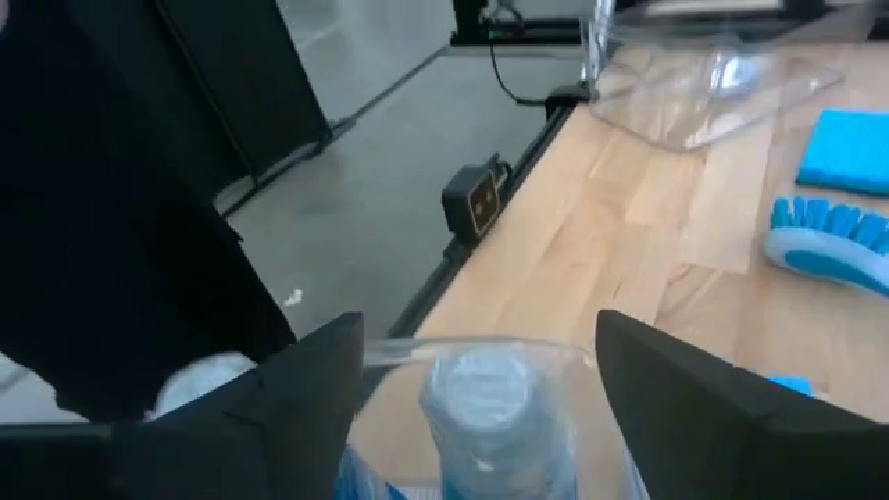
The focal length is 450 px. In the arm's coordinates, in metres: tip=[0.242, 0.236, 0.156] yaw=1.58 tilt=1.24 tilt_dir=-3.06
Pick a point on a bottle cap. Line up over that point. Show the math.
Bottle cap: at (474, 386)
Going straight down, the gripper lands at: (486, 337)
Offset right in the image: about -0.004 m
Offset up in the image: about -0.014 m
Image right, in the arm's axes = (cos(yaw), sin(yaw)) = (cos(1.58), sin(1.58)) = (-0.009, 1.000)
Image up, in the arm's axes = (-sin(yaw), cos(yaw)) = (-1.000, -0.009)
Move = offset right * image right + offset up * image up = -0.004 * (-0.009, 1.000) + (-0.014) * (-1.000, -0.009) = (0.014, -0.004) m
New position = tip + move = (0.242, 0.236) + (0.014, -0.004) = (0.256, 0.232) m
Distance to move = sqrt(0.014^2 + (-0.004)^2) = 0.015 m
Lined up already (within 0.02 m)? 0.015 < 0.02, so yes
